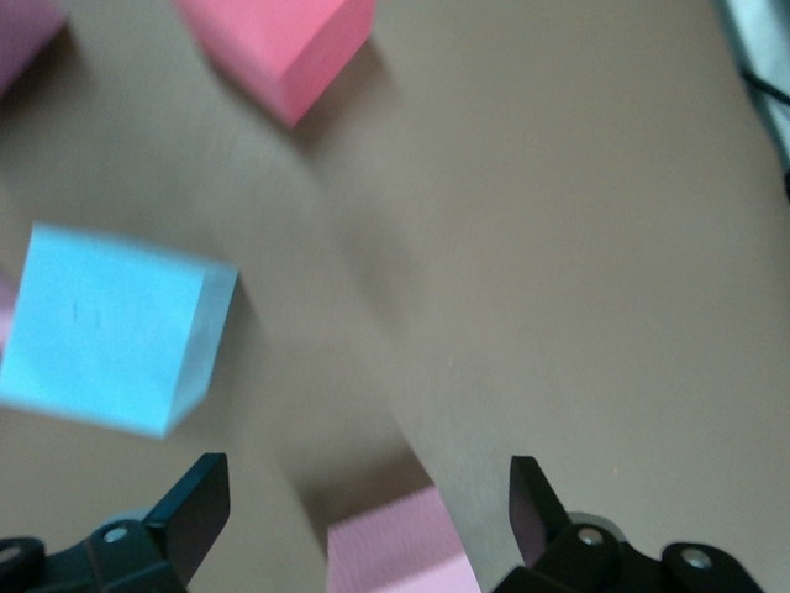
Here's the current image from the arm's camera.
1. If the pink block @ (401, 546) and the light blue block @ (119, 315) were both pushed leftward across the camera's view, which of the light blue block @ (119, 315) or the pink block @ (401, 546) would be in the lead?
The light blue block.
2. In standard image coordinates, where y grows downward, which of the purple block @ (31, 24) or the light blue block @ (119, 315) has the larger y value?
The light blue block.
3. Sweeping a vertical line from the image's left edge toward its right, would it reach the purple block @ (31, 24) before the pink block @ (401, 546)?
Yes.
